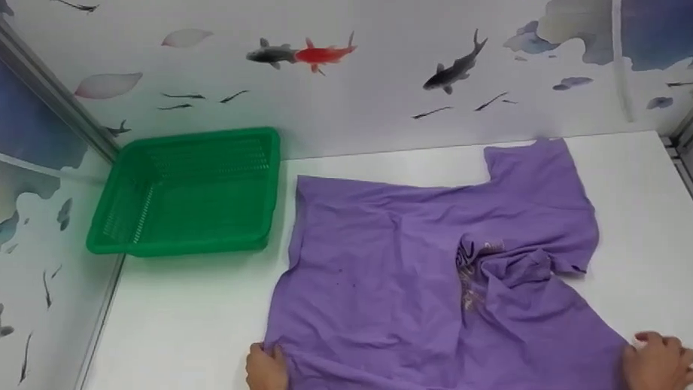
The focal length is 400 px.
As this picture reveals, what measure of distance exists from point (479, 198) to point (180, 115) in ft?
2.051

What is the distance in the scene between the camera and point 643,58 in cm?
69.5

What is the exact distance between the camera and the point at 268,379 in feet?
1.863

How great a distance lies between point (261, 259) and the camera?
2.578 feet

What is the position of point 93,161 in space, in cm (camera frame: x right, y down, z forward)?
(-52.1, -6.9, 83.6)

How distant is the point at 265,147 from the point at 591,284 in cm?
66.9

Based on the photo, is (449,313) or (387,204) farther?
(387,204)

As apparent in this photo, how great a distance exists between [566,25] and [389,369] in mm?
624

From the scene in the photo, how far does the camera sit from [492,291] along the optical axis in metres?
0.644

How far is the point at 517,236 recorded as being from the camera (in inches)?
27.40

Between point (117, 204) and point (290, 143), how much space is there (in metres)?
0.372

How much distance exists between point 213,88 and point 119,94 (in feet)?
0.599

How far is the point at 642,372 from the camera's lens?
503 mm

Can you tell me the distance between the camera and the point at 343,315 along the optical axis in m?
0.692

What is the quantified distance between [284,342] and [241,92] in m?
0.471

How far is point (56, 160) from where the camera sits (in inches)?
29.91

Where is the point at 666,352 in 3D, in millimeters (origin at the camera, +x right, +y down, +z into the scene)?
(430, 211, 518)

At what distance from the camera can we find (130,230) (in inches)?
32.87

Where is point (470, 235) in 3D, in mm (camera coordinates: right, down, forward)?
(217, 70, 690)
